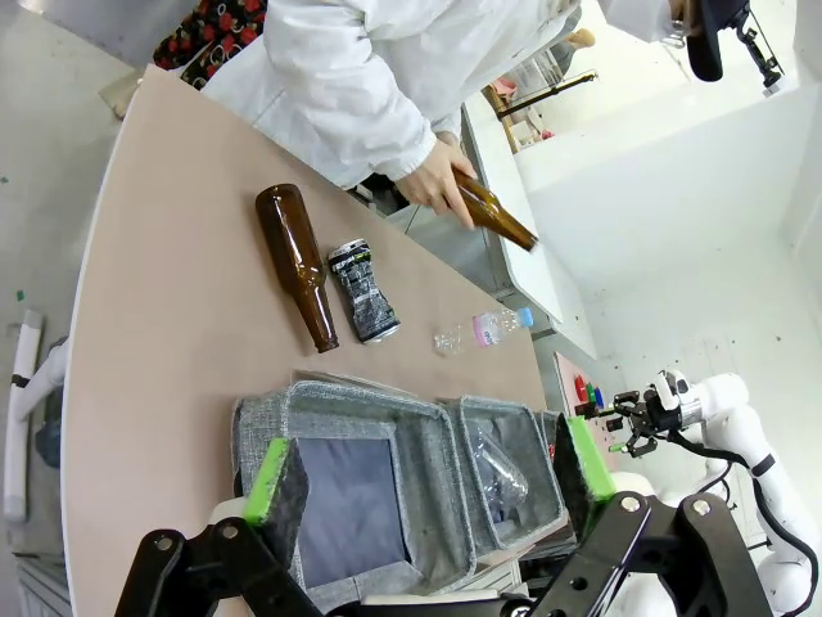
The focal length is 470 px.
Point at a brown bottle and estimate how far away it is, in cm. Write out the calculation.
Position in the image: (280, 208)
Opposite edges: (273, 186), (327, 349)
Size in the image = sqrt((327 - 273)**2 + (349 - 186)**2) = 172 px
Physical size ~ 19.2 cm
Depth = focal length * physical size / size in the image = 470 * 19.2 / 172 = 52.5 cm
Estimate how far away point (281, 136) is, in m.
0.620
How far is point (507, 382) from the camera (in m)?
1.047
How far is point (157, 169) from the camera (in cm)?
40.2
